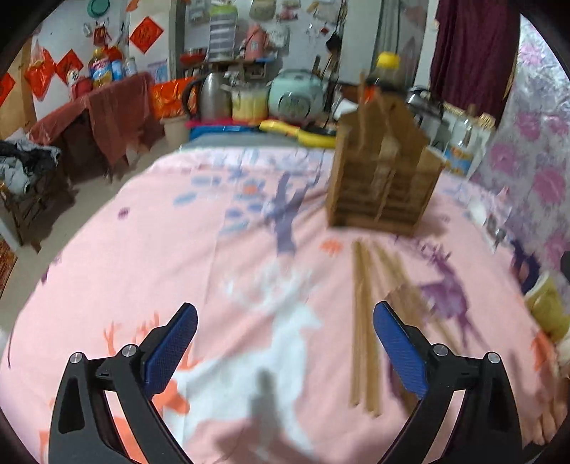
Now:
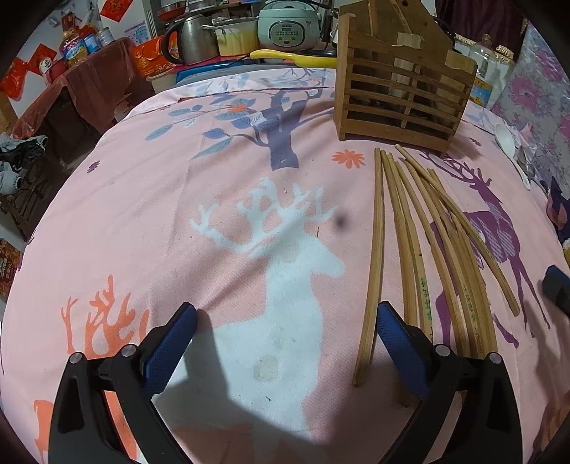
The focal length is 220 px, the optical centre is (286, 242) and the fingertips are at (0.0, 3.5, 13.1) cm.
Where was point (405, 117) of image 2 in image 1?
[380, 211]
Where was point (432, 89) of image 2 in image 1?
[403, 187]
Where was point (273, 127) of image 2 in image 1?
[279, 214]
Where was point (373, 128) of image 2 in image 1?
[354, 220]
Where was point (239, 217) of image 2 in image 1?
[255, 287]
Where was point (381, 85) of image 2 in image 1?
[363, 188]
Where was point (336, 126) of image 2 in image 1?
[327, 214]
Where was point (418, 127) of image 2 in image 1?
[390, 218]
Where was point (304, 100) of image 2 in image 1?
[303, 189]
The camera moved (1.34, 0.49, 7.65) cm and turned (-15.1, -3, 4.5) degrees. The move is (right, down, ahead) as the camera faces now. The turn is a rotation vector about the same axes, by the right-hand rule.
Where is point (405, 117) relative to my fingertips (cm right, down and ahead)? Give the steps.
Match in image 1: (380, 211)
Lens distortion: too large to triangulate
Depth: about 17.5 cm
Right of the camera: about 12.3 cm
Down from the camera: about -12.9 cm
From the fingertips = (right, down, depth) - fingertips = (12.3, -12.9, 17.5) - (0.0, 3.5, 13.1) = (12.3, -16.4, 4.4) cm
Would closing now pinch that exact spot? no
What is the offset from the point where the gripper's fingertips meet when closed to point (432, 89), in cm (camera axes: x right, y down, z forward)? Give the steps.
Match in image 1: (403, 187)
Lens distortion: too large to triangulate
Depth: about 14.1 cm
Right of the camera: about 14.6 cm
Down from the camera: about -15.3 cm
From the fingertips = (right, down, depth) - fingertips = (14.6, -15.3, 14.1) - (0.0, 3.5, 13.1) = (14.6, -18.8, 1.0) cm
Would closing now pinch that exact spot? no
